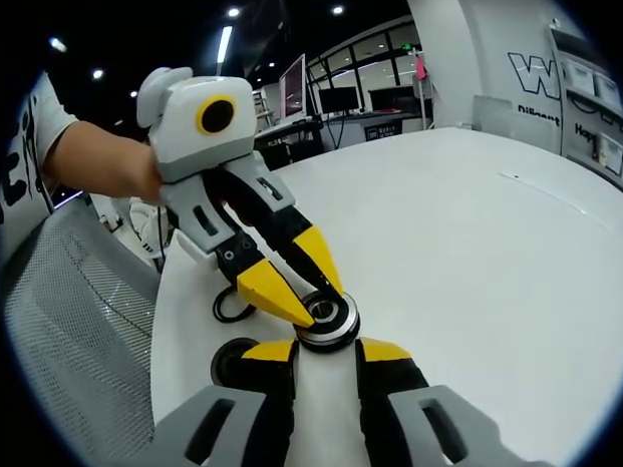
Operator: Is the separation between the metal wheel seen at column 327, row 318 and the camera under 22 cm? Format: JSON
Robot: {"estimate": true}
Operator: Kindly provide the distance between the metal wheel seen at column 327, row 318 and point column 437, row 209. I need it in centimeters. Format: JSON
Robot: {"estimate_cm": 18.9}
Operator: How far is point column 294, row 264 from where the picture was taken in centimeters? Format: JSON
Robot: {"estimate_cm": 14.1}
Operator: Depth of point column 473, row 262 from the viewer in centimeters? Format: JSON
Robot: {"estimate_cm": 14.0}
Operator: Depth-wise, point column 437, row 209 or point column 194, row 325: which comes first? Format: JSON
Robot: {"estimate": "point column 194, row 325"}
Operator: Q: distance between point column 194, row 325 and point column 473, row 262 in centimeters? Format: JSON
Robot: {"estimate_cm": 25.0}
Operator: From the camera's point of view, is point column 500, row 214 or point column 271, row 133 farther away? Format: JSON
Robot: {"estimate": "point column 271, row 133"}
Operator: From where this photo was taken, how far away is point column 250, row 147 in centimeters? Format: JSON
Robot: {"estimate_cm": 15.2}
